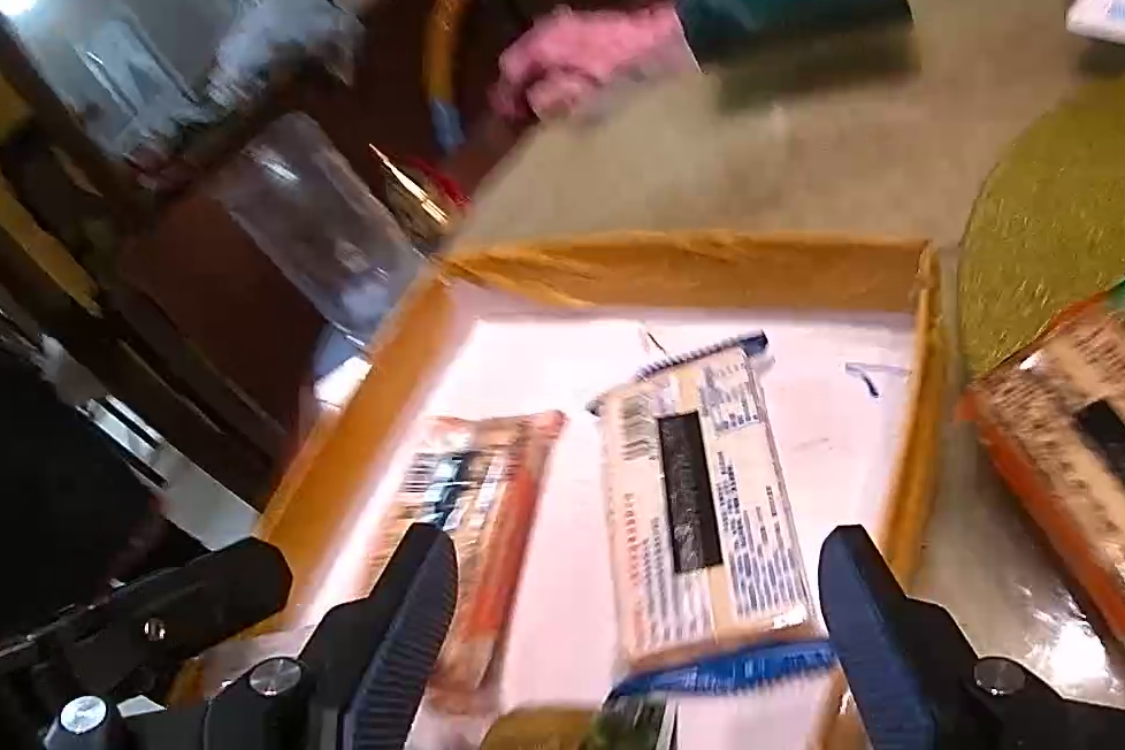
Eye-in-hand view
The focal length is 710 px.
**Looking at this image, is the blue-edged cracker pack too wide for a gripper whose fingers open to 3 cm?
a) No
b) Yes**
b

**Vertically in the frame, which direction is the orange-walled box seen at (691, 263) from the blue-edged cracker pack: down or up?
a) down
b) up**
b

